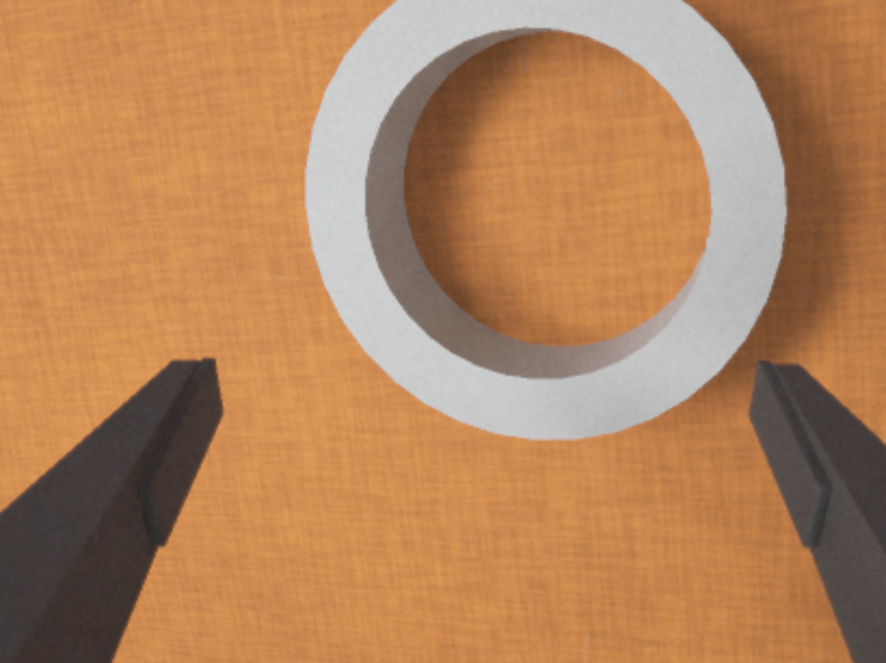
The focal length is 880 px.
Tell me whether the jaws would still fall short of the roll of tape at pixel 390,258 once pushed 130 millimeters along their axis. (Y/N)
N
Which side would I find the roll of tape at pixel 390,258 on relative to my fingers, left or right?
left
